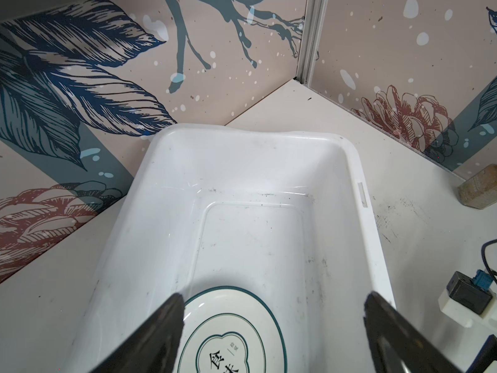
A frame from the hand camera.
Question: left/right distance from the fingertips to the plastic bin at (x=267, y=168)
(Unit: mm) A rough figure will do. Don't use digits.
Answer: left by seven millimetres

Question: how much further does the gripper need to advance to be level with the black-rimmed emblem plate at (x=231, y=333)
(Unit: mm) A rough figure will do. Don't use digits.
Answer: one hundred twenty millimetres

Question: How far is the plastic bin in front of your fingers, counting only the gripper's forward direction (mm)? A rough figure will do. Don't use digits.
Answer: two hundred ninety-eight millimetres

